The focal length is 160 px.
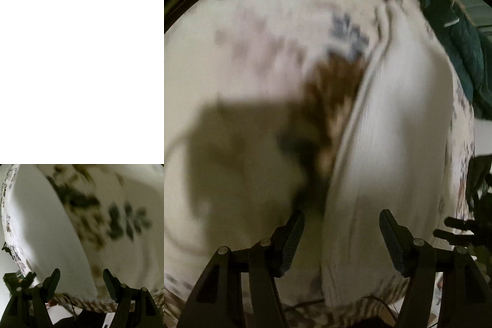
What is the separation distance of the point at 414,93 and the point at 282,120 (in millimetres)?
226

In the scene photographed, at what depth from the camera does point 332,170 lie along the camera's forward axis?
15.1 centimetres

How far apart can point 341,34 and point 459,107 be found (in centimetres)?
55.4

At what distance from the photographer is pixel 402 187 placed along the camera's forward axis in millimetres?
200

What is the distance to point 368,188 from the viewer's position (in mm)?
165

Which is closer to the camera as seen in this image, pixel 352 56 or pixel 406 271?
pixel 406 271

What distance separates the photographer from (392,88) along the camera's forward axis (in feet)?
0.61

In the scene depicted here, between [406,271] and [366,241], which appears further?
[366,241]

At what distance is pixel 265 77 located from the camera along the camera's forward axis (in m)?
0.11

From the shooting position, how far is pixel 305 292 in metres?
0.14

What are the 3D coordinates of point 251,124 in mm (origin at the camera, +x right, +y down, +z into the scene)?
(-62, -32, 112)

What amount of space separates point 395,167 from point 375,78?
0.392 feet

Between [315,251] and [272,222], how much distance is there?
0.191ft

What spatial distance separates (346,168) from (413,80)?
0.22 m

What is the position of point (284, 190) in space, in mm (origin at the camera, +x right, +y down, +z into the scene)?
(-38, 23, 128)

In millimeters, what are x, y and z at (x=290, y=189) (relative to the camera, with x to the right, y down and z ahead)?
(-33, 22, 130)

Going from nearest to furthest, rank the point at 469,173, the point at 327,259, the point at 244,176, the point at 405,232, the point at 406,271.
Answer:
the point at 406,271, the point at 405,232, the point at 244,176, the point at 327,259, the point at 469,173

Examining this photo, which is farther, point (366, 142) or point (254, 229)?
point (366, 142)

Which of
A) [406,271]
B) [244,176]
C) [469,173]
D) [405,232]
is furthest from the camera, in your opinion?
[469,173]

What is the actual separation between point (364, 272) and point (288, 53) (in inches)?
10.96

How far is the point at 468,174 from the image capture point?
0.48 metres

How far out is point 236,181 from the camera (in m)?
0.11

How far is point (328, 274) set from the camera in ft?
0.47
